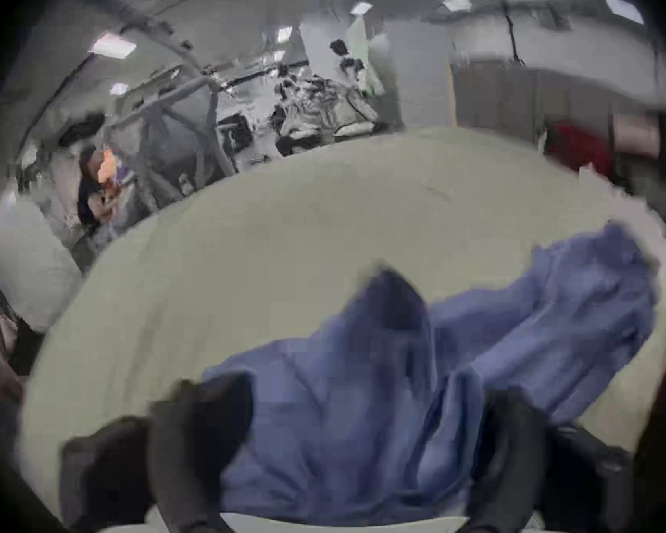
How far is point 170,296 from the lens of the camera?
26.3 cm

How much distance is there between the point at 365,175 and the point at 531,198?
338 millimetres

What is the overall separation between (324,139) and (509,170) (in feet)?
11.335

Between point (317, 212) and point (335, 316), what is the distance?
0.207 metres

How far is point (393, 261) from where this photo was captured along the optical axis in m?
0.230

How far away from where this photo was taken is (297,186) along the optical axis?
0.474 metres

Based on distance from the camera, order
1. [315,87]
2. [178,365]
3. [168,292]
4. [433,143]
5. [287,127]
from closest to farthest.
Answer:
[178,365]
[168,292]
[433,143]
[315,87]
[287,127]

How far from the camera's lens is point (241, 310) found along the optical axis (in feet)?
0.711

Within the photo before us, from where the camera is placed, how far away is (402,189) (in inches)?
14.27

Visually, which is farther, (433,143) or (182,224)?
(433,143)

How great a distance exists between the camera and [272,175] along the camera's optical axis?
24.10 inches

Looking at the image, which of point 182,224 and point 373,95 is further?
point 373,95

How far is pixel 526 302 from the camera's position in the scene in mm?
146

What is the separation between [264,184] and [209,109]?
22.82 inches

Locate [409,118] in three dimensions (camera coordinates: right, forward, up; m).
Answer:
(0.992, 2.476, 2.008)

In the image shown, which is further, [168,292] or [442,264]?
[168,292]

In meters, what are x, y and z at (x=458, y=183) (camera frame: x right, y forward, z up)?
(0.231, 0.356, 0.158)

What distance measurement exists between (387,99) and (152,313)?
3584 mm

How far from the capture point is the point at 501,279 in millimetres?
180

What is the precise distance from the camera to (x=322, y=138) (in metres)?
3.230

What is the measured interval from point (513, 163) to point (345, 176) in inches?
17.62

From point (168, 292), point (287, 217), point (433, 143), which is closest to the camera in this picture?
point (168, 292)

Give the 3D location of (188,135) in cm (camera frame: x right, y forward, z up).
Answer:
(-62.1, 72.2, 56.4)
